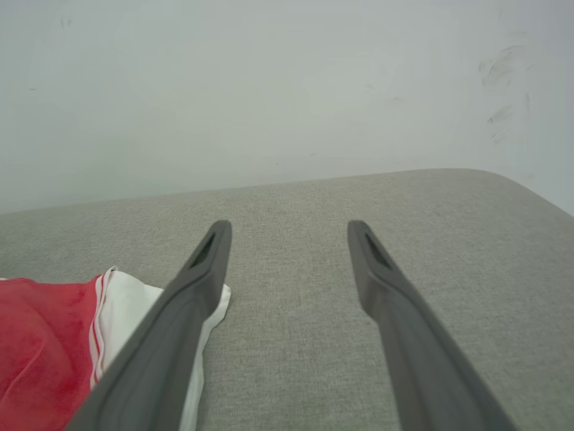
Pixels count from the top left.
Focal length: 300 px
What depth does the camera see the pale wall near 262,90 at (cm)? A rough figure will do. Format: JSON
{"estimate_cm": 51}

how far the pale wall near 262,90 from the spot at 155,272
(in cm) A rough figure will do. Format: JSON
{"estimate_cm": 37}

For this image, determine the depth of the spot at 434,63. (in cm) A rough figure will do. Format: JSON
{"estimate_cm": 50}

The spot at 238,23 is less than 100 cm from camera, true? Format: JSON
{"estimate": true}

